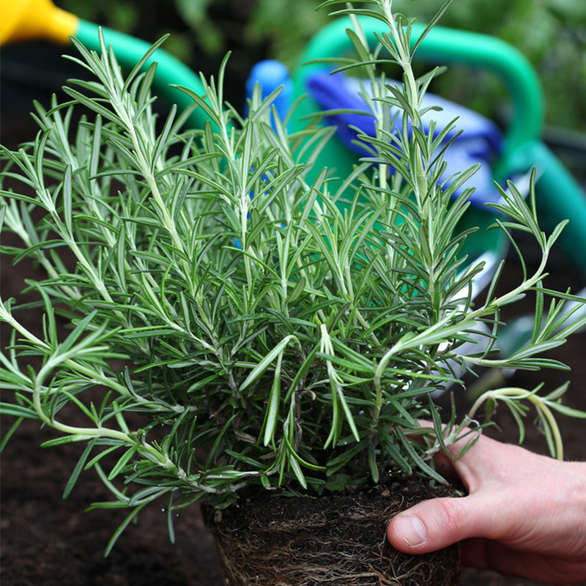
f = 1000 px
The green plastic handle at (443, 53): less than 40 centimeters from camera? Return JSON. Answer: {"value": false}
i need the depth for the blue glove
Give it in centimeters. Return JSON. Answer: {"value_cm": 88}
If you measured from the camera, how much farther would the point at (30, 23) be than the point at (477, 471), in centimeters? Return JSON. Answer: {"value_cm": 30}
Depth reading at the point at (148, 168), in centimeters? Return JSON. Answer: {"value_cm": 53}
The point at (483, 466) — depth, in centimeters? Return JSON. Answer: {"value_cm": 60}
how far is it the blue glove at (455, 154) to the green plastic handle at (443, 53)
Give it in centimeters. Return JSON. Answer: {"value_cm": 10}
